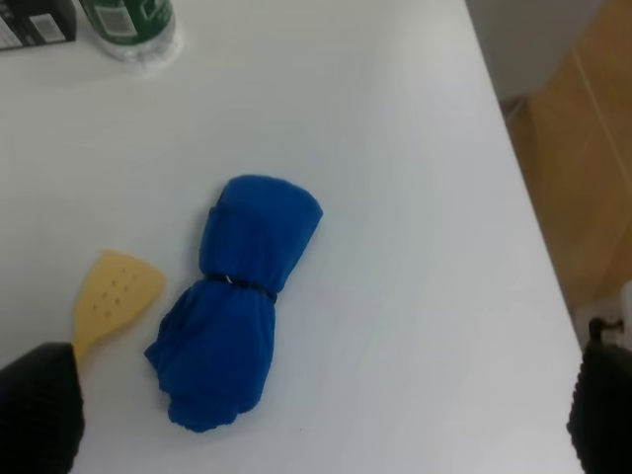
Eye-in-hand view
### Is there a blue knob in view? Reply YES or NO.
NO

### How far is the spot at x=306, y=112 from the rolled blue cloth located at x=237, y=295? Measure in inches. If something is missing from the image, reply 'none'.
6.7 inches

